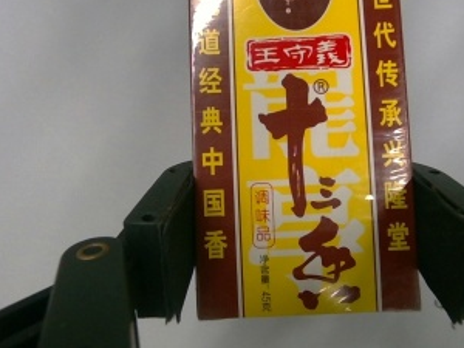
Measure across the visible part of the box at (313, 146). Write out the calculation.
True size ≈ 5.2 cm
Opposite edges: (193, 149), (408, 144)
Size in the image = √((408 − 193)² + (149 − 144)²) = 215 px
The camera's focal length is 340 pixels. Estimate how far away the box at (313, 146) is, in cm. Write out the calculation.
Depth = focal length × true size ÷ size in the image = 340 × 5.2 ÷ 215 = 8.2 cm
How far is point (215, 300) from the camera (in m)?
0.080
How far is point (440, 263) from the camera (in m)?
0.074
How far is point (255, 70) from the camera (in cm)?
8.2
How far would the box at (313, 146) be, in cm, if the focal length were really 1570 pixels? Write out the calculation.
Depth = focal length × true size ÷ size in the image = 1570 × 5.2 ÷ 215 = 38.0 cm
